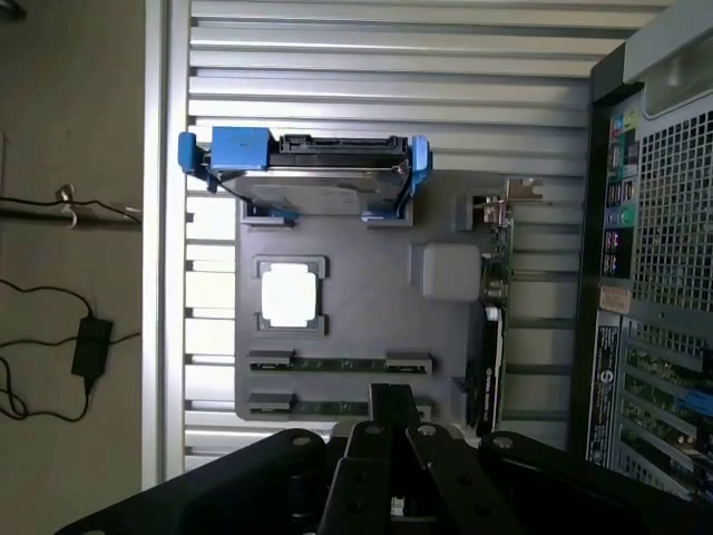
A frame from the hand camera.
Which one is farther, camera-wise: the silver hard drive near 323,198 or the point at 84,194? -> the point at 84,194
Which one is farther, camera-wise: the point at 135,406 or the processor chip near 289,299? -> the point at 135,406
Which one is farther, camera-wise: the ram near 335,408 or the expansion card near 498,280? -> the ram
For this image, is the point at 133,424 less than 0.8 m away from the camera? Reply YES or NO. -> NO
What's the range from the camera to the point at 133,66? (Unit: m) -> ~1.209 m
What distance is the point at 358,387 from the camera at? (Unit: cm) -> ~36.0 cm
